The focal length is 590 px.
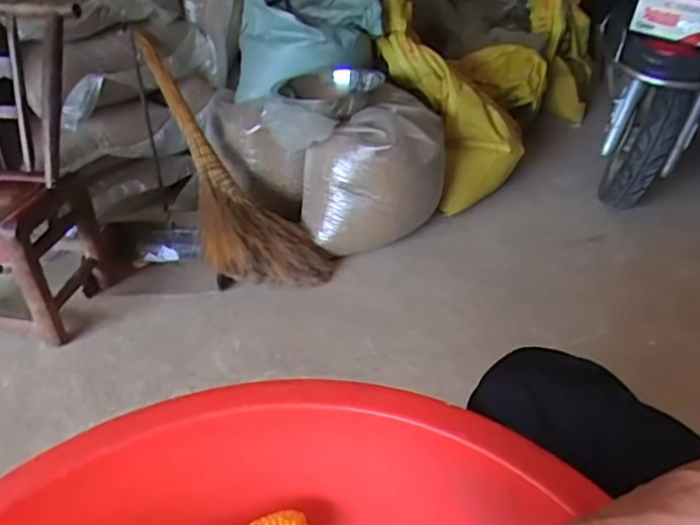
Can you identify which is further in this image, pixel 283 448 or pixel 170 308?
pixel 170 308

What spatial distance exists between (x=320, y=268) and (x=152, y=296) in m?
0.403

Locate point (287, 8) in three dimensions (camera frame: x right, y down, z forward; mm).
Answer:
(-159, -651, 1523)

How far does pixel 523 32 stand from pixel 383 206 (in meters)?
1.496

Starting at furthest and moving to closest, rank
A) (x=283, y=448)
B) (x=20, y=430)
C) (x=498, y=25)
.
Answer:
(x=498, y=25)
(x=20, y=430)
(x=283, y=448)

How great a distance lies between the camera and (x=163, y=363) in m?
1.158

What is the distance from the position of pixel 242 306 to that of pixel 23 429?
484mm

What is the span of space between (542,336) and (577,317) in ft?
0.391

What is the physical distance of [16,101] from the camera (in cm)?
125.0

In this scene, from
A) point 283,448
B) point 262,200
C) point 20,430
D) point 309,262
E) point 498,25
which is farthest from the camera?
point 498,25

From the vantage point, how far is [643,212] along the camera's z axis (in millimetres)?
1785

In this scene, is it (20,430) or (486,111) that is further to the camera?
(486,111)

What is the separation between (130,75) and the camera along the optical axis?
4.901 feet

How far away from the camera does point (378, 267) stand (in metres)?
1.560

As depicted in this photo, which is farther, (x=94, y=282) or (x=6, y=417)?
(x=94, y=282)

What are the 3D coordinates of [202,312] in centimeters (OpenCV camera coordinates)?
(-33.2, 11.3, 134.2)

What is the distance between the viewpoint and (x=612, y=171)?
1.797m

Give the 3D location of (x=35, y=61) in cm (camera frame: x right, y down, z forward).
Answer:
(-71.8, -45.9, 136.7)

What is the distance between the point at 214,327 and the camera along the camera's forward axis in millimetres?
1305

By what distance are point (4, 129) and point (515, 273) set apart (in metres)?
1.257

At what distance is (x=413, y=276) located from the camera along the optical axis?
5.117ft

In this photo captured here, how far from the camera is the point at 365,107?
1475 mm

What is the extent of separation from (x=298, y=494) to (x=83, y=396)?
76.7 cm
